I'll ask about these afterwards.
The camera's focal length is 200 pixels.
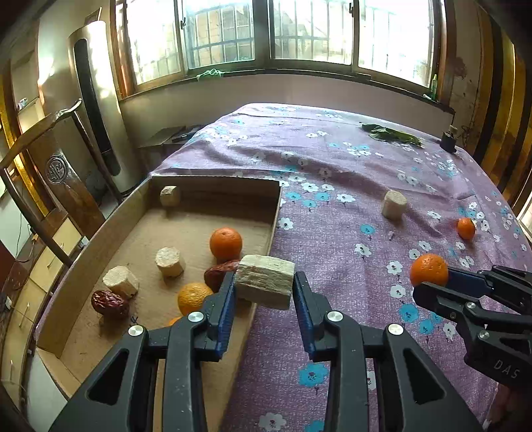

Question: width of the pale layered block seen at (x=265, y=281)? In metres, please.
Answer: 0.031 metres

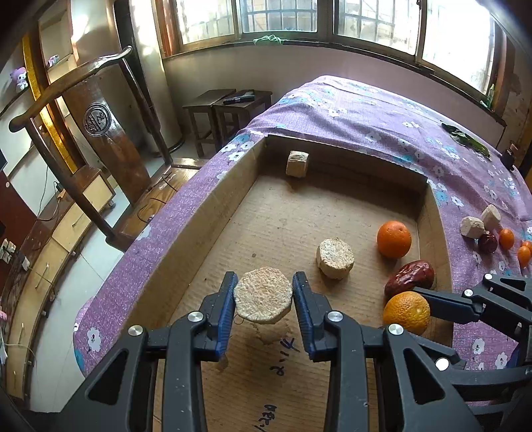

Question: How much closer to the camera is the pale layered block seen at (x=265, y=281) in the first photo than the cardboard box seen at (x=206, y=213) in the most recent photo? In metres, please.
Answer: 0.058 metres

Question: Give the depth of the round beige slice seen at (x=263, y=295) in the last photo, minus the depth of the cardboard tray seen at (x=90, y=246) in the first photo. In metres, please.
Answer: -0.076 metres

